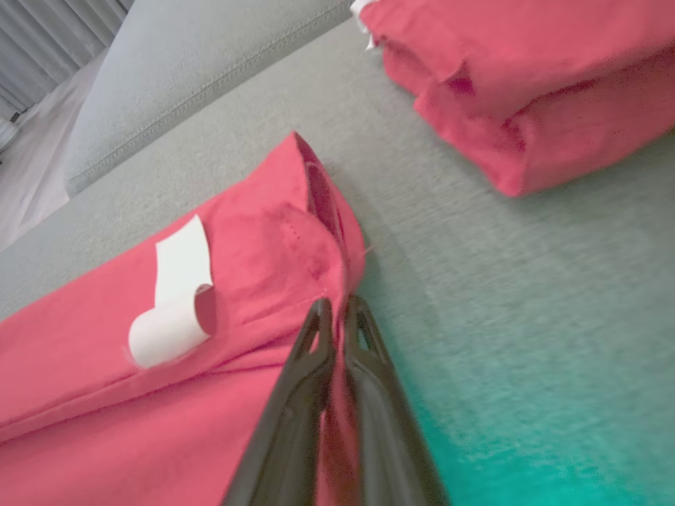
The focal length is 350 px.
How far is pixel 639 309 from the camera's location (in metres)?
0.09

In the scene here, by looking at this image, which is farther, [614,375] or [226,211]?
[226,211]

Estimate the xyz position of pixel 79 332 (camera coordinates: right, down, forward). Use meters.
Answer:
(-0.117, 0.036, 0.151)

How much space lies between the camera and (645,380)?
0.255 ft

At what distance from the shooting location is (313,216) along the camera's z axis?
119 mm

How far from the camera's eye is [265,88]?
0.25 m

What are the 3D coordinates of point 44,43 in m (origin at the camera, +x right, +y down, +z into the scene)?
(-2.310, -1.661, 2.734)

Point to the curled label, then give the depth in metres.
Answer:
[173,303], 0.119 metres

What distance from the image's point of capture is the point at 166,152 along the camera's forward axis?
0.26 m

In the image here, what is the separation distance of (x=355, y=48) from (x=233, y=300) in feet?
0.60

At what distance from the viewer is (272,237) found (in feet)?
0.41

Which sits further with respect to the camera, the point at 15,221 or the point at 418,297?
the point at 15,221

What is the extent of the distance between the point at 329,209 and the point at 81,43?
3763 mm

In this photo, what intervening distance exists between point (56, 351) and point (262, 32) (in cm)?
40.3

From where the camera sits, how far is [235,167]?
192 mm

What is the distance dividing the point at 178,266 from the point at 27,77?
3.95m

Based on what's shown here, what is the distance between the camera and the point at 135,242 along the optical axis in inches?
7.45

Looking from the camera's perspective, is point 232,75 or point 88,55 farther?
point 88,55
